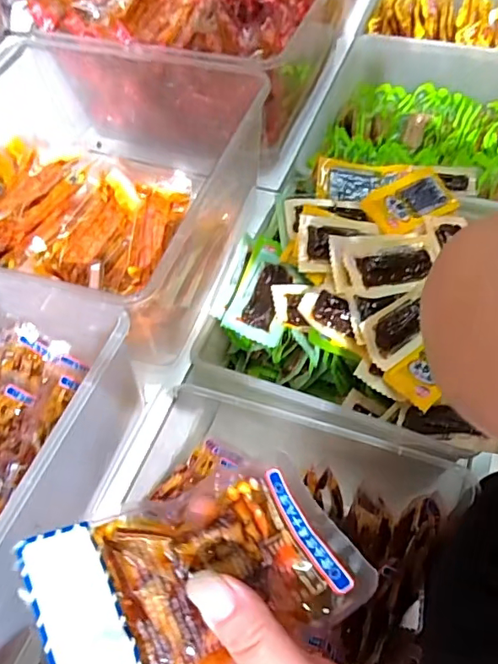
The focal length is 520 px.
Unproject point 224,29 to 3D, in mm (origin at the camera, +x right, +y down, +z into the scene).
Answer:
(-25, -335, 647)

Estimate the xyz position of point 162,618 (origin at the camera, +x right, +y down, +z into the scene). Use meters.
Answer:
(-0.030, 0.101, 0.172)

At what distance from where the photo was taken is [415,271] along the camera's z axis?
529mm

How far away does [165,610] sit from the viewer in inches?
6.83

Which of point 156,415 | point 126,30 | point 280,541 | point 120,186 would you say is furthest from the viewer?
point 126,30

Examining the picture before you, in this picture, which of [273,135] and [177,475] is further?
[273,135]

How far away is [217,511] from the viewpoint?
21.4 centimetres

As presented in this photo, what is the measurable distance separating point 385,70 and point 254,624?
865 mm

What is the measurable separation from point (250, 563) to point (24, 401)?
1.057 feet

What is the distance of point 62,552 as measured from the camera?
17.3 cm

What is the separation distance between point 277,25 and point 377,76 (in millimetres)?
242

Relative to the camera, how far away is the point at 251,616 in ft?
0.559

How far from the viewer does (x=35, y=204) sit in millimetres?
554

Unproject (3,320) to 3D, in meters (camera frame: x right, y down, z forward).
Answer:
(-0.215, -0.005, 0.479)

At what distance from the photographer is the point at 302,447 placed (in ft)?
1.785

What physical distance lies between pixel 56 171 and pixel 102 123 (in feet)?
0.625

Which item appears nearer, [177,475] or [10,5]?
[177,475]

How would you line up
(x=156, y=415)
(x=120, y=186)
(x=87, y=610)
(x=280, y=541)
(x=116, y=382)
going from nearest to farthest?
1. (x=87, y=610)
2. (x=280, y=541)
3. (x=116, y=382)
4. (x=156, y=415)
5. (x=120, y=186)

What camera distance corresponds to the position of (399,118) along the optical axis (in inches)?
32.06

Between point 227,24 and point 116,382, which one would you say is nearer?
point 116,382

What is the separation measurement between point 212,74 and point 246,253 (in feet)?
0.624

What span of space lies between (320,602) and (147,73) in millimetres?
597

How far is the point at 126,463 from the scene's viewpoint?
0.465 metres
